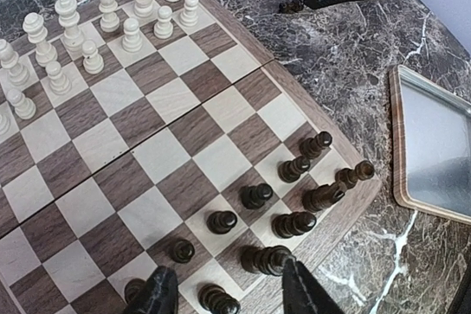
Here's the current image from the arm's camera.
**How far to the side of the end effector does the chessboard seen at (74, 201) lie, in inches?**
Left 3.8 in

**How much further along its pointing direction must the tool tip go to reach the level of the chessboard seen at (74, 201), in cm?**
6.9 cm

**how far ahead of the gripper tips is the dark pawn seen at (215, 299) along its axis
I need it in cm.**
1.9 cm

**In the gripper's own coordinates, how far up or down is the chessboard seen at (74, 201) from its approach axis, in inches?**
Down 1.1 in

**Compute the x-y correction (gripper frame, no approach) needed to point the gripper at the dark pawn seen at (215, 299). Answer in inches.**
Left 0.3 in / down 1.9 in

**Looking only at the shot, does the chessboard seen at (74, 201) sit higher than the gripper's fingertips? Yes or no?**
Yes

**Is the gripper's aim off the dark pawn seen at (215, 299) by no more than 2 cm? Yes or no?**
No

